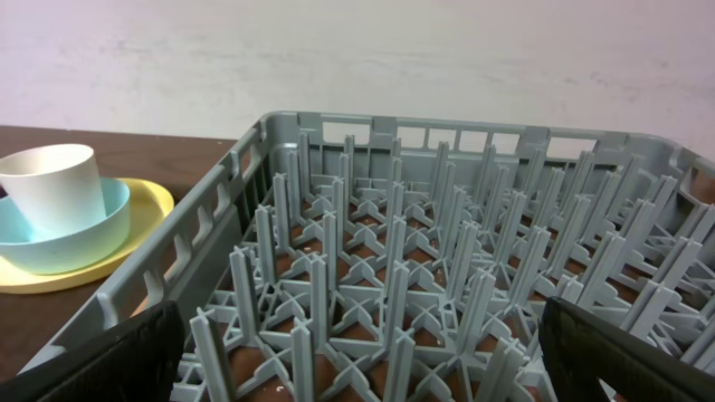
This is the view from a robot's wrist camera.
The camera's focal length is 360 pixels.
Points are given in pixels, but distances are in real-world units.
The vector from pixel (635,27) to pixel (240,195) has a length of 57.4 cm.
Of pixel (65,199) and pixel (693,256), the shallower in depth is pixel (693,256).
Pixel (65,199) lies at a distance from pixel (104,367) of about 33.5 cm.
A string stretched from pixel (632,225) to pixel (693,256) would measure 5.1 cm.
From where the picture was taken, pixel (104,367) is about 6.7 cm away.
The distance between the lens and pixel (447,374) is 25.5 cm.
